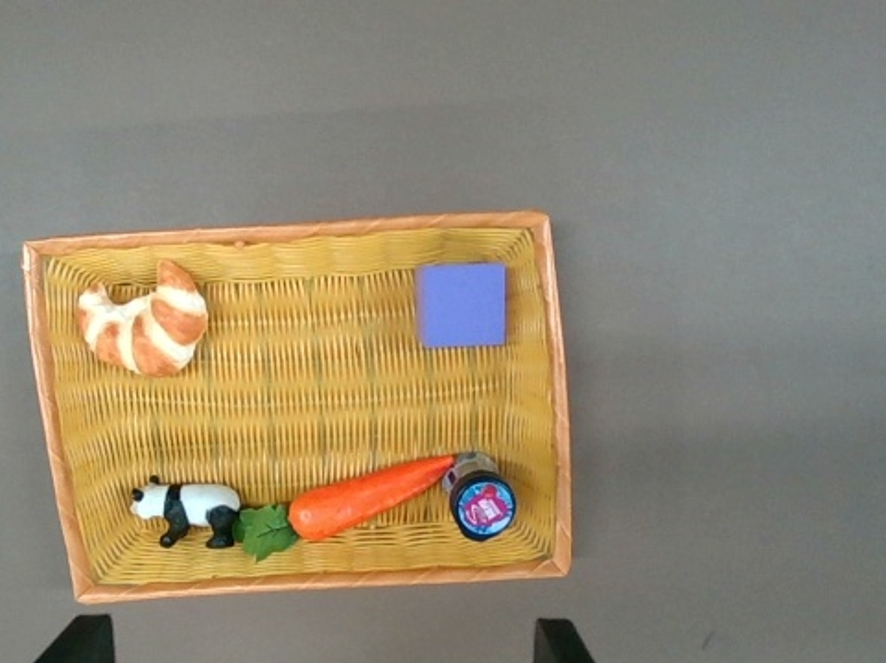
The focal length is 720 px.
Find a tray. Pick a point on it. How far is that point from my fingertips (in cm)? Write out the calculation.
Where the fingertips would meet: at (324, 660), depth ~ 16.4 cm
Tray: at (291, 232), depth ~ 53.3 cm
Ahead = object depth - fingertip depth = 53.3 - 16.4 = 36.9 cm
Right of the fingertips ~ -4.7 cm
Down from the fingertips ~ -18.0 cm
Straight-line distance = sqrt(ahead**2 + right**2 + down**2) = sqrt(36.9**2 + (-4.7)**2 + (-18.0)**2) = 41.3 cm
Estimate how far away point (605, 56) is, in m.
0.575
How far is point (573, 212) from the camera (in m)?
0.591
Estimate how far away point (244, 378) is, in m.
0.602
